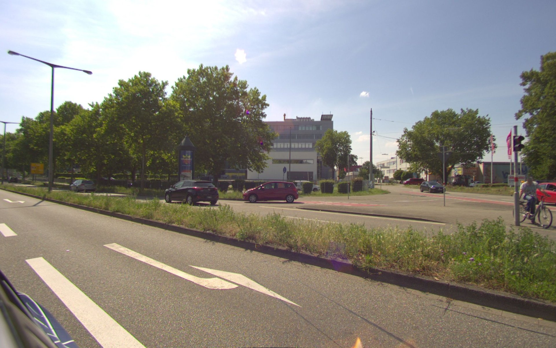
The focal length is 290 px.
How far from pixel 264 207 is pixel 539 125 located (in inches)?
2084

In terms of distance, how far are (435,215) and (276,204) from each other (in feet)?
32.8

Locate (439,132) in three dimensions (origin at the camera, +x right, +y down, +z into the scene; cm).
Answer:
(4371, -1047, 7637)

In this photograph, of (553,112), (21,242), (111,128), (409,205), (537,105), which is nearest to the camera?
(21,242)

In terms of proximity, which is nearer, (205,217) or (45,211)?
(205,217)

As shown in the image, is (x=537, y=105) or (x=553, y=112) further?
(x=537, y=105)

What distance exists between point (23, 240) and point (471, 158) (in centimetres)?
9003

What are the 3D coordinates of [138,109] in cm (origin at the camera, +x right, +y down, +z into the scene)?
(-1357, -619, 2892)

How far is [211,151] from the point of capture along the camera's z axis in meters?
32.0

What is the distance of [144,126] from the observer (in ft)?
98.2

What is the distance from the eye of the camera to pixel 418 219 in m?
11.5

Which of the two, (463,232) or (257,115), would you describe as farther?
(257,115)

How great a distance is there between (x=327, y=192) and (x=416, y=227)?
23544mm

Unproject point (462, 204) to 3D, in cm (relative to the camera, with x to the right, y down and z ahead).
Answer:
(1275, 208, 1957)

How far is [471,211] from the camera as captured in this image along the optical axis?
14705mm

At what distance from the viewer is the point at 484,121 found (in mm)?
75614

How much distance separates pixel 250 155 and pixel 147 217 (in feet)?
87.3

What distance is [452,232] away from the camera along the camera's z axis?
27.6ft

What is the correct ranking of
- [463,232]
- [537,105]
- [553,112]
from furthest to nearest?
1. [537,105]
2. [553,112]
3. [463,232]

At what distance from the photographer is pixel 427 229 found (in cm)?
895

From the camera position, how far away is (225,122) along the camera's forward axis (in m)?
33.5

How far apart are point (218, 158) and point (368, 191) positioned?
17.5 meters

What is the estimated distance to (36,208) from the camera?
14111 millimetres
